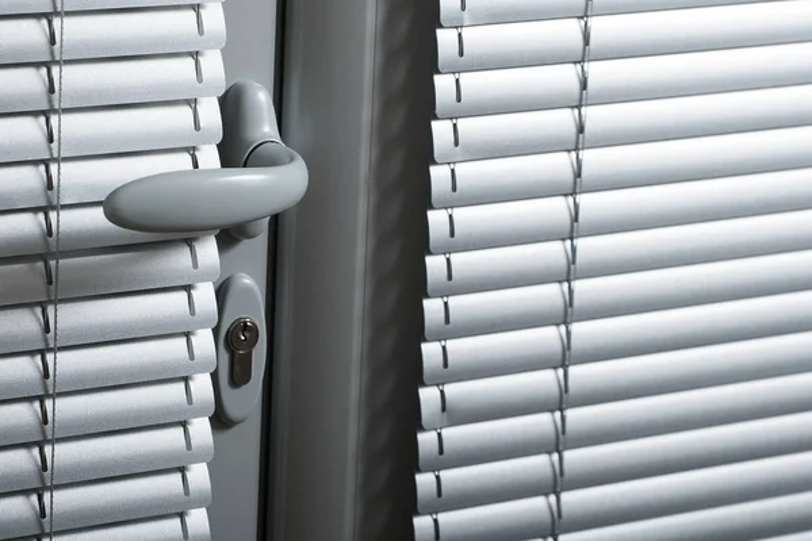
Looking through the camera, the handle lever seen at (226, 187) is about 92.7 cm away.
